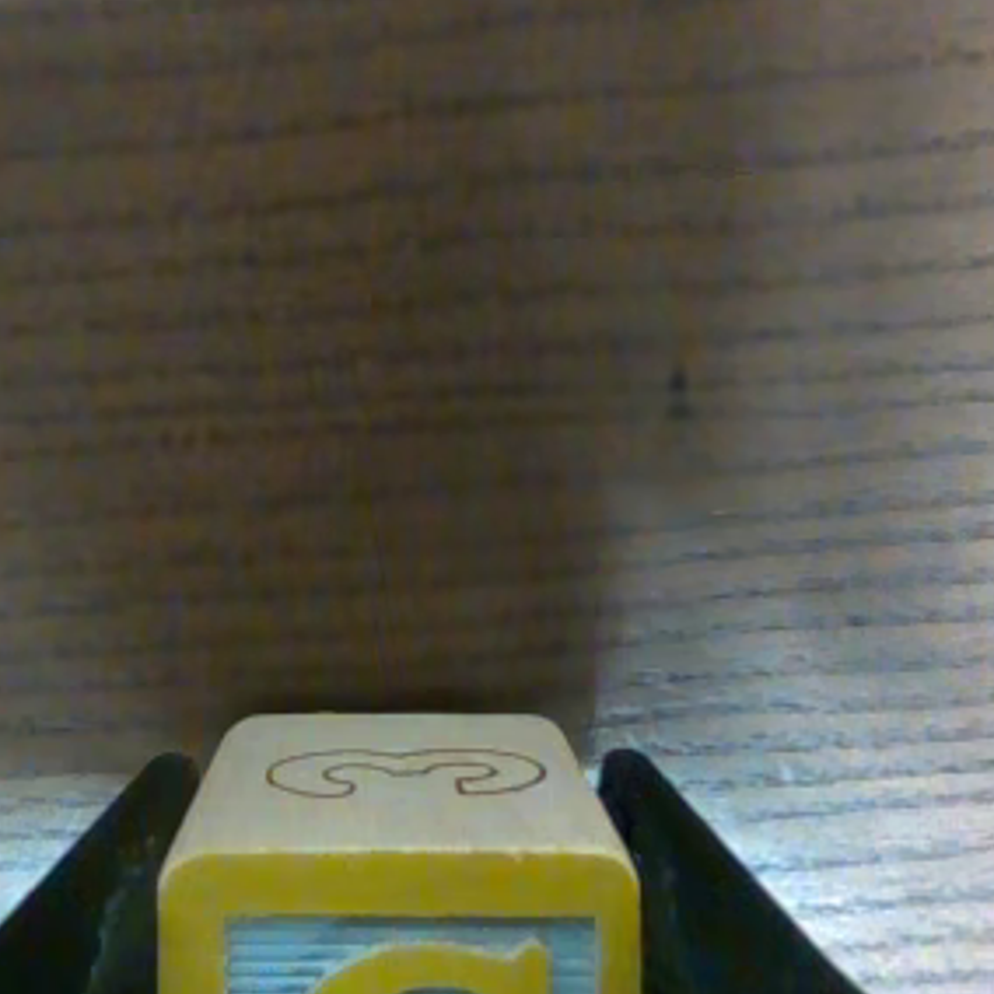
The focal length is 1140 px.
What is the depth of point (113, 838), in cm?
7.7
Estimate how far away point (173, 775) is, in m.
0.089
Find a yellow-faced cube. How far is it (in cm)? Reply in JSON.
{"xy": [397, 876], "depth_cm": 7.0}
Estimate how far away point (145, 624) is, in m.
0.099
